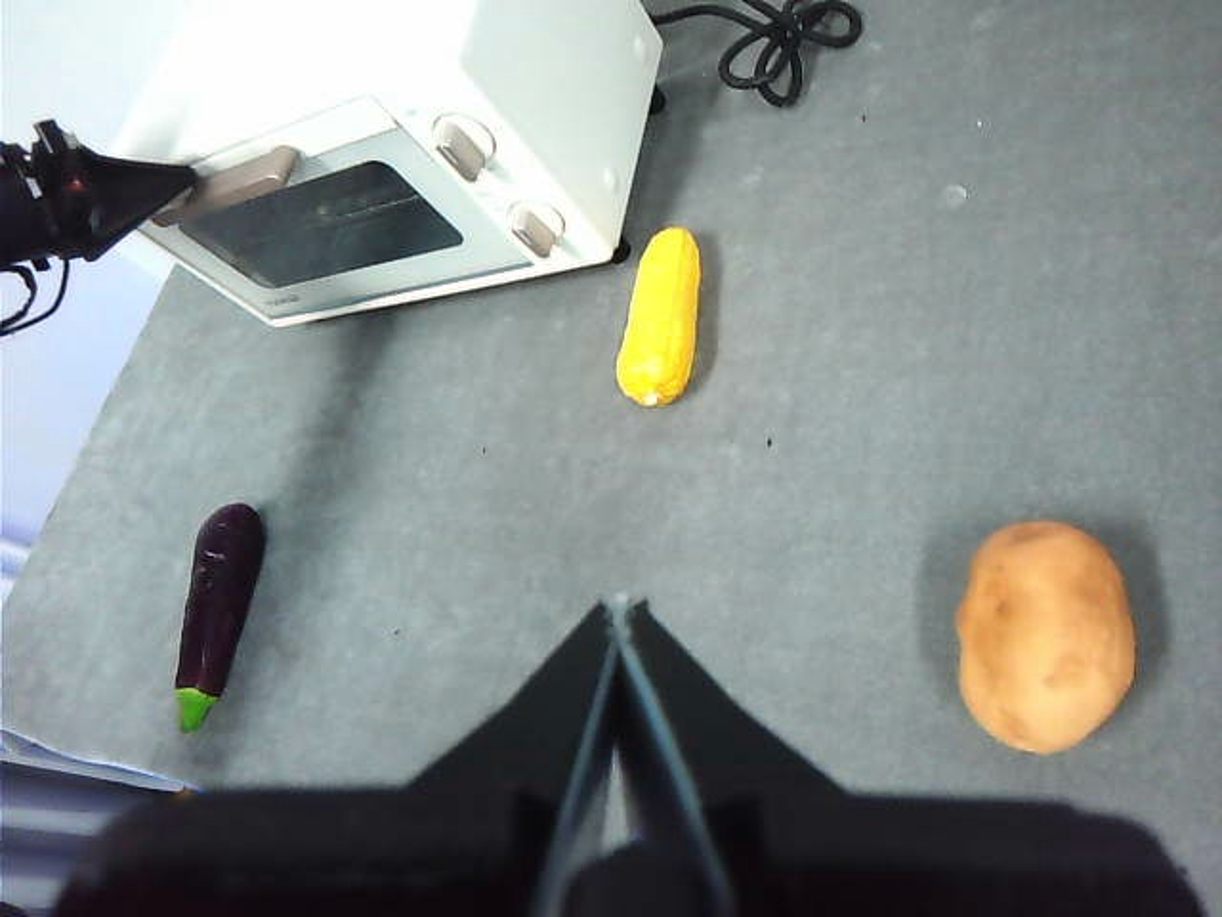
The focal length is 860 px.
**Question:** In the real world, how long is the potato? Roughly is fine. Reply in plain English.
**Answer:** Around 9 centimeters, longest side.

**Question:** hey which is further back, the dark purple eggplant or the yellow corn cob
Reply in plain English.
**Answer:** It would be the dark purple eggplant.

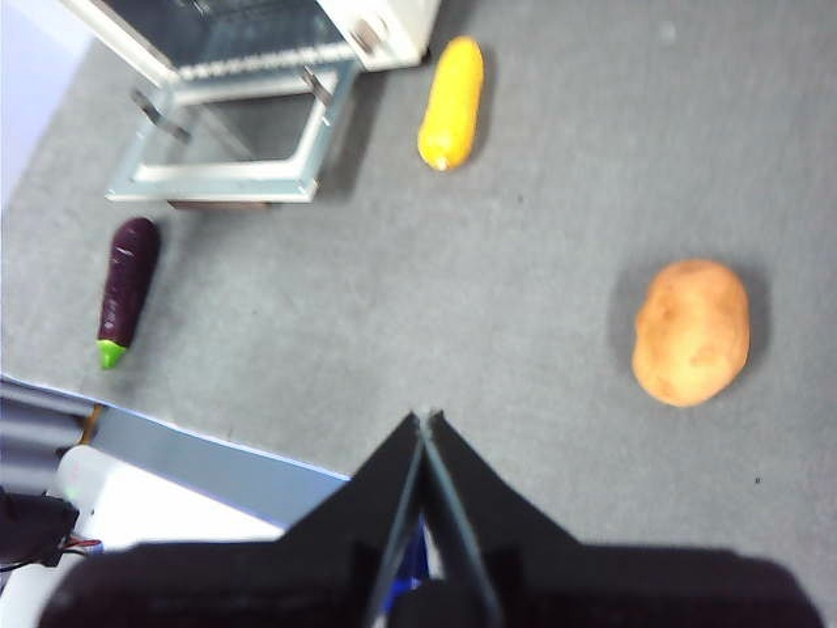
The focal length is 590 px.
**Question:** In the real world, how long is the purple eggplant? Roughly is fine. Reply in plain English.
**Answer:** Around 17 centimeters, longest side.

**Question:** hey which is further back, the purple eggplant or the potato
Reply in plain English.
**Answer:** It would be the purple eggplant.

